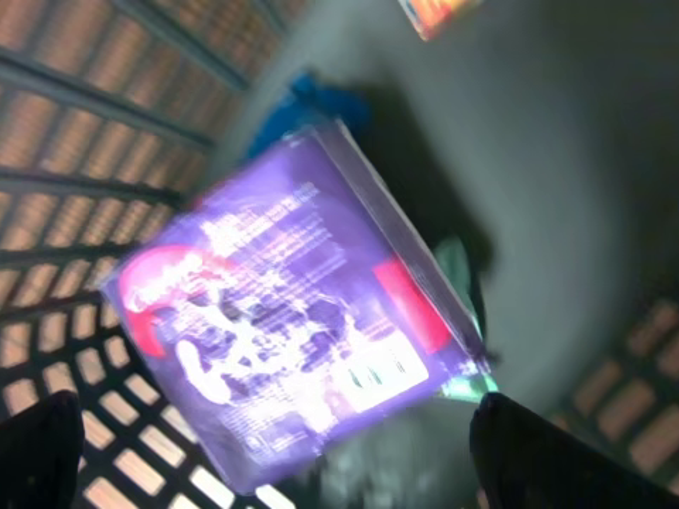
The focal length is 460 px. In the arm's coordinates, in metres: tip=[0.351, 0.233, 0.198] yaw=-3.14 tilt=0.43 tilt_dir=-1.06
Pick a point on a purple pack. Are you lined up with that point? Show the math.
Purple pack: at (296, 320)
Going straight down, the gripper lands at: (320, 321)
Gap right in the image: about -0.010 m
Gap up in the image: about 0.000 m
Image right, in the arm's axes = (cos(yaw), sin(yaw)) = (cos(-3.14), sin(-3.14)) = (-1.000, -0.002)
Image up, in the arm's axes = (-sin(yaw), cos(yaw)) = (0.002, -1.000)
Move = gap right * image right + gap up * image up = -0.010 * (-1.000, -0.002) + 0.000 * (0.002, -1.000) = (0.010, 0.000) m
Target = tip + move = (0.351, 0.233) + (0.010, 0.000) = (0.361, 0.233) m
Distance to move = sqrt(0.010^2 + 0.000^2) = 0.010 m
Lined up (within 0.02 m)? 0.010 < 0.02, so yes
